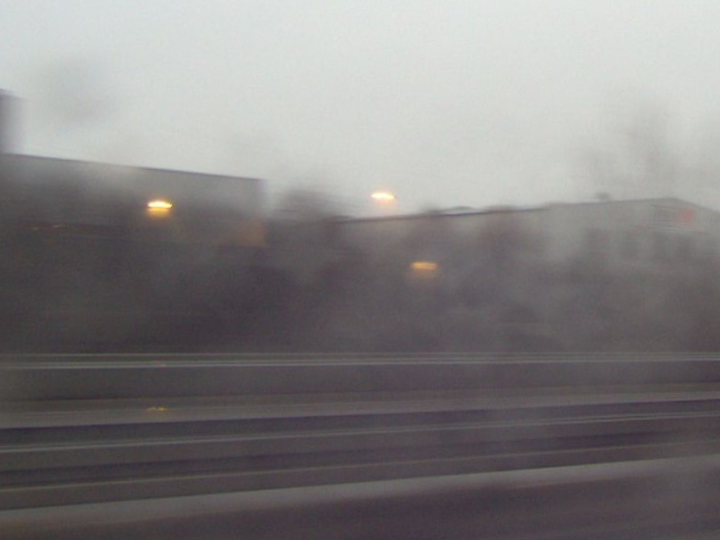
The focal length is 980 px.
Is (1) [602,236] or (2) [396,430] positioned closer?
(2) [396,430]

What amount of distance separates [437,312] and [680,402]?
15200mm

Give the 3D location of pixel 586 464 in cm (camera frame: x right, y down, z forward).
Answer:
(184, 152, 779)

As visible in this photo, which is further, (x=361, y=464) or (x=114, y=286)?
(x=114, y=286)

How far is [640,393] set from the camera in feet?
26.8

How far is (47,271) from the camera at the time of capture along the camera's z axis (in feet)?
70.8

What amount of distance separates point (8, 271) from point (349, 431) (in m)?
14.6

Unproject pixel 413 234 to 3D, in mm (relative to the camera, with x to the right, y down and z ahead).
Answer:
(1289, -792, 22907)

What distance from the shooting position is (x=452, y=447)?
6.55 metres

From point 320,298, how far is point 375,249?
6.24 ft

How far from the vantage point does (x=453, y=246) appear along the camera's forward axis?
23949 millimetres

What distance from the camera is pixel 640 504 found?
6.88m

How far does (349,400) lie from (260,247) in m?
15.0

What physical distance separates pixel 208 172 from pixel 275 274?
174ft

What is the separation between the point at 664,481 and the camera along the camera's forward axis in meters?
7.86

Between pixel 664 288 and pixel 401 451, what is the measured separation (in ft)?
70.7

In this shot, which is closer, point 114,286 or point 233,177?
point 114,286

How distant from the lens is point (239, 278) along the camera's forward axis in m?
21.3

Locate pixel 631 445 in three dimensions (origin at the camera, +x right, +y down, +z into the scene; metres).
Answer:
(2.05, 1.27, 7.19)

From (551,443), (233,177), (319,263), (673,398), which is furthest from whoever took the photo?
(233,177)

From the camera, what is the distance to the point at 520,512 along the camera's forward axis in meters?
6.63

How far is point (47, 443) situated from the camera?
5.56 meters

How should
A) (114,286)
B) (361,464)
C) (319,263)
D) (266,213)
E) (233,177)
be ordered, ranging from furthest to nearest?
(233,177)
(266,213)
(319,263)
(114,286)
(361,464)
